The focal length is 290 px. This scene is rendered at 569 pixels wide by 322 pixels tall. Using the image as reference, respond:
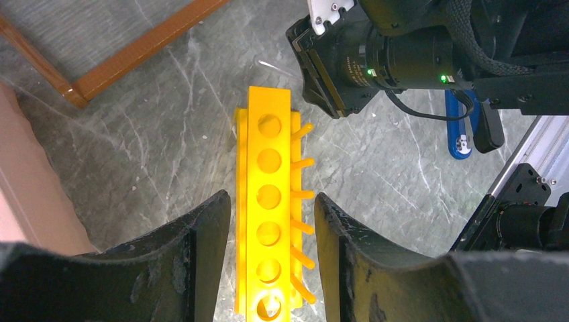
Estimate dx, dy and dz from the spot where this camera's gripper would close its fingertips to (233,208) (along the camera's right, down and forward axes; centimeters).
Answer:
(-5.2, 3.5, 18.6)

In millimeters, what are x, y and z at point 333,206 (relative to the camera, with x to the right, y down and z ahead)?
(20, 18, 119)

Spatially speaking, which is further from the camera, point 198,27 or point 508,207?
point 508,207

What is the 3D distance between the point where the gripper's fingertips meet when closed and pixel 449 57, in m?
0.130

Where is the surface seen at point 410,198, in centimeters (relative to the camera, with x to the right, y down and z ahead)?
(17.4, 4.9, 39.6)

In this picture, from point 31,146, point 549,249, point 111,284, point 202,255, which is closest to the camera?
point 111,284

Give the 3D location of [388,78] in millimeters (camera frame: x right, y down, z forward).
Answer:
(78, -62, 214)

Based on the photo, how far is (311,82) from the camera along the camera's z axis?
30.9cm

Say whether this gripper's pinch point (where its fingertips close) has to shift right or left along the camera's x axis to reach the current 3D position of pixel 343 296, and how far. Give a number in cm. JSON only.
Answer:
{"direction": "right", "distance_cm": 2.2}

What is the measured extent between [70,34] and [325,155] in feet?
1.032

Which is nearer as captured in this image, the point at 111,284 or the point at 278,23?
the point at 111,284

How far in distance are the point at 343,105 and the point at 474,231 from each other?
30.7 centimetres

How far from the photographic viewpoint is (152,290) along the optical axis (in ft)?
0.201

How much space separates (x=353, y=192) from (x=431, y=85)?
8.03 inches

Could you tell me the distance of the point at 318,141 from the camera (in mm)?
368

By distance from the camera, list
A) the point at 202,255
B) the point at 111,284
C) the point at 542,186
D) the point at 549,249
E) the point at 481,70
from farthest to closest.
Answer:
the point at 542,186 → the point at 549,249 → the point at 481,70 → the point at 202,255 → the point at 111,284

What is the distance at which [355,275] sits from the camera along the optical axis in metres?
0.063

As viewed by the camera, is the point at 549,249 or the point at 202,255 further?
the point at 549,249

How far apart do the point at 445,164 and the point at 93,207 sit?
45.0 cm

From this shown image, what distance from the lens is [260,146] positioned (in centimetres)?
25.6

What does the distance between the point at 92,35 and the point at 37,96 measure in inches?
3.35

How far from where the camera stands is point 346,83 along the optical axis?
0.255 metres

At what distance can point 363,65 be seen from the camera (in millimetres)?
223

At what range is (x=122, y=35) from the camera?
1.044 feet

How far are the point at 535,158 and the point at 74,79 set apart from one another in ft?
2.118

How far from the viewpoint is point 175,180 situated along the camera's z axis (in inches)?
12.67

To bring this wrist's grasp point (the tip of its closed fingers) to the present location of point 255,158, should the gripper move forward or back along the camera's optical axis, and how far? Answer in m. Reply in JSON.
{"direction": "forward", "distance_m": 0.105}
